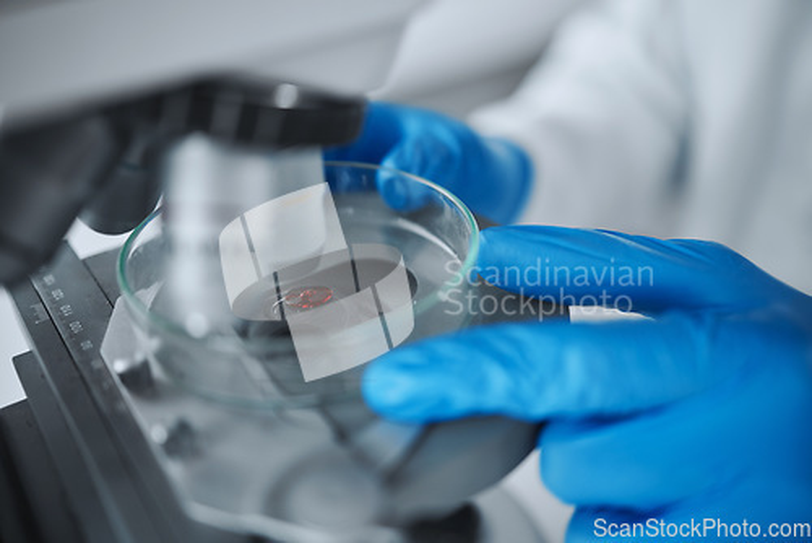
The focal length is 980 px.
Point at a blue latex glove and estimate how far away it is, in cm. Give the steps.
Location: (442, 160)
Opposite edges: (325, 152), (528, 189)
Span in the image = √((528 - 325)² + (189 - 152)²) = 206 px
True span ≈ 7.7 cm
Distance from the camera = focal length × true span / span in the image = 980 × 7.7 / 206 = 36.6 cm
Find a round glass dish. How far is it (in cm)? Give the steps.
Location: (299, 286)
Opposite edges: (137, 332), (478, 238)
Span in the image = √((478 - 137)² + (332 - 238)²) = 354 px
True span ≈ 9.0 cm
Distance from the camera = focal length × true span / span in the image = 980 × 9.0 / 354 = 24.9 cm
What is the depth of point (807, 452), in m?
0.246
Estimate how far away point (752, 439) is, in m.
0.241
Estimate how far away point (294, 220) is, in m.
0.254
